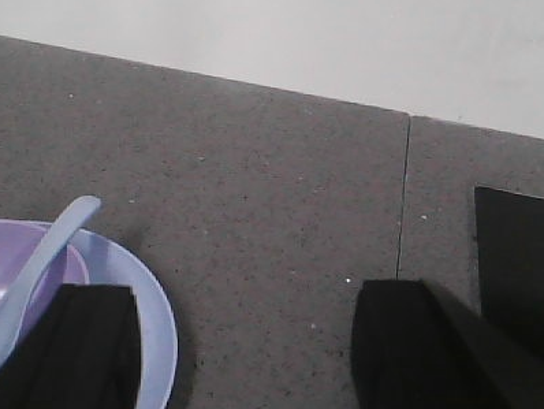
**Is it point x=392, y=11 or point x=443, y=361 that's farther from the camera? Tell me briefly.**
Point x=392, y=11 is farther.

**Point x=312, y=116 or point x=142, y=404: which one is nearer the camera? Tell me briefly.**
Point x=142, y=404, it seems.

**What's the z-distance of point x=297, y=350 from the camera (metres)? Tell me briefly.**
Estimated at 0.458 metres.

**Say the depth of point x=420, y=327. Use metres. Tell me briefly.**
0.099 metres or so.

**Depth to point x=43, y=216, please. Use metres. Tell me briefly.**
Somewhere near 0.529 metres.

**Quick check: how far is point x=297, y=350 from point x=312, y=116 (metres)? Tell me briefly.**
They're about 0.279 metres apart.

